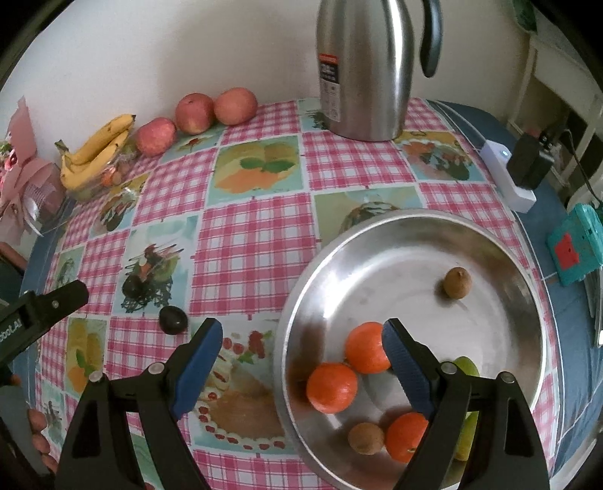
How much distance separates the camera from the bowl near (x=376, y=230)?
[A] 17.3 cm [B] 29.2 cm

[A] 17.3 cm

What's the depth to pixel (x=470, y=337)?
[A] 28.4 cm [B] 53.7 cm [C] 15.0 cm [D] 101.5 cm

[C] 15.0 cm

How far off is pixel (x=355, y=451) from whoever took this picture?
[A] 27.5 cm [B] 18.2 cm [C] 12.1 cm

[C] 12.1 cm

Can you tell how far pixel (x=154, y=224) is from the camera?
[A] 24.7 cm [B] 16.6 cm

[A] 24.7 cm

